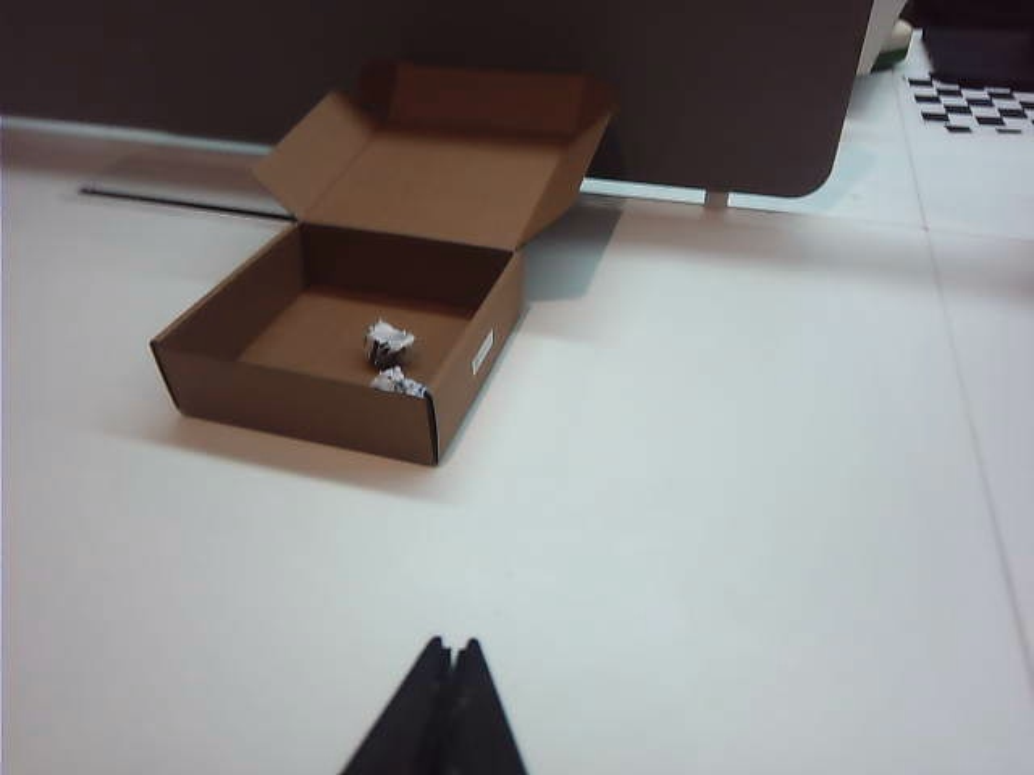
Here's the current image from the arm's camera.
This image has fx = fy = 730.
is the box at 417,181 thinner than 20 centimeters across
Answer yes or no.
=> No.
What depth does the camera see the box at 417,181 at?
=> The depth is 26.5 inches.
